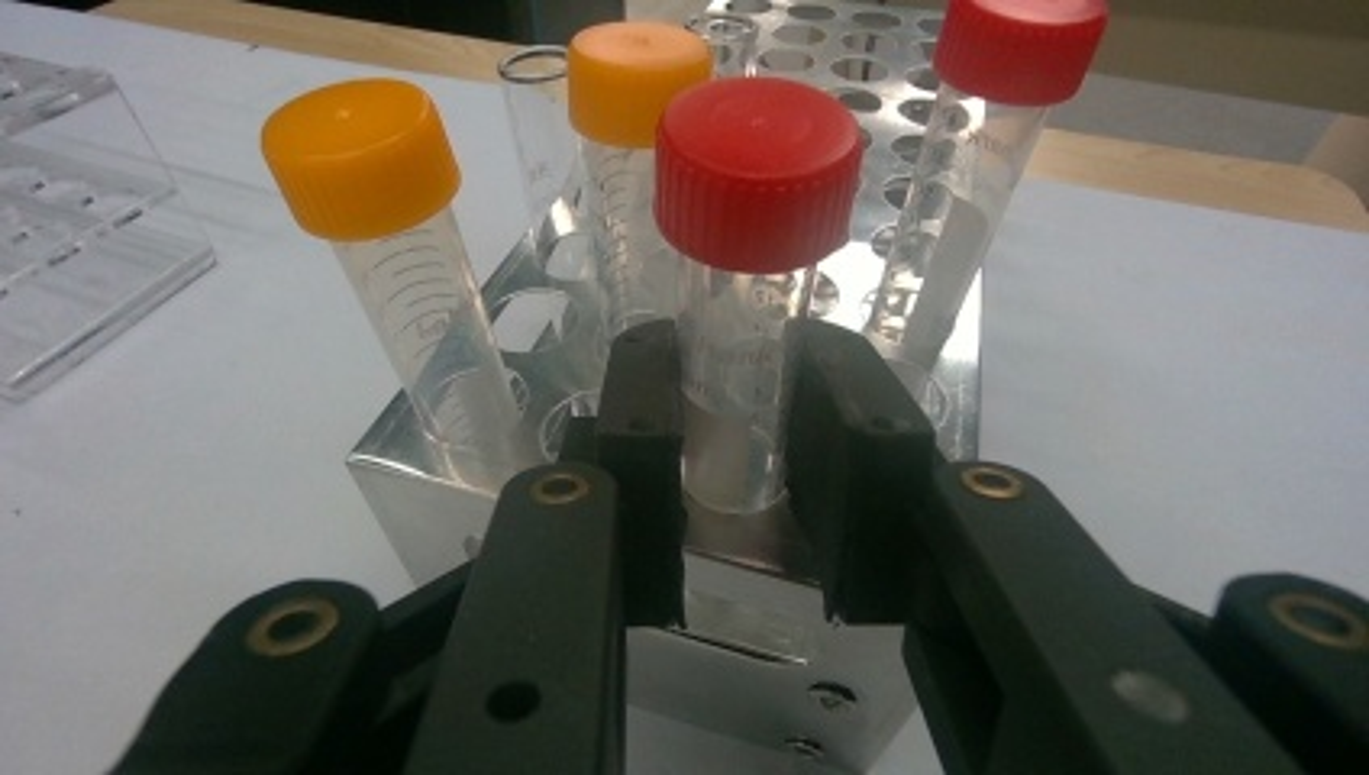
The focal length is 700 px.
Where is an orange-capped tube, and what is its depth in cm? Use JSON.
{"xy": [360, 153], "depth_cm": 7.9}
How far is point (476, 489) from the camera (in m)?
0.112
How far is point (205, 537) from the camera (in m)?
0.187
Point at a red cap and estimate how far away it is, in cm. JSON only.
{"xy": [757, 137], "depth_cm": 6.0}
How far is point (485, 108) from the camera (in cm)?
35.8
